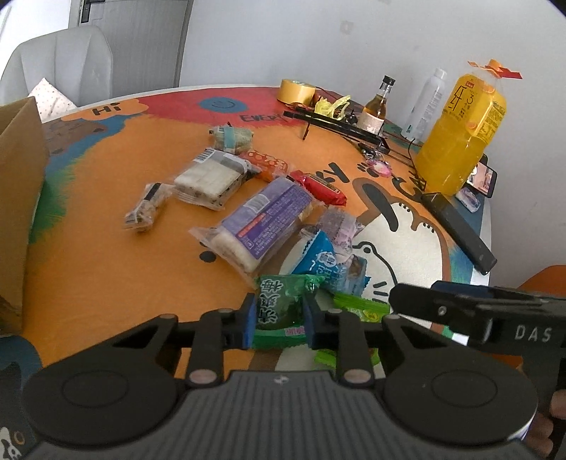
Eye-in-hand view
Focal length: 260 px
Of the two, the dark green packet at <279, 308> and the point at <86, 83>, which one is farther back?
point at <86, 83>
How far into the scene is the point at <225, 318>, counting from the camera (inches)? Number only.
4.1
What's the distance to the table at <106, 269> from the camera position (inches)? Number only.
6.7
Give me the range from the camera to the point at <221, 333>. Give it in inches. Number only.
3.4
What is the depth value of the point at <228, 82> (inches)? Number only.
50.7
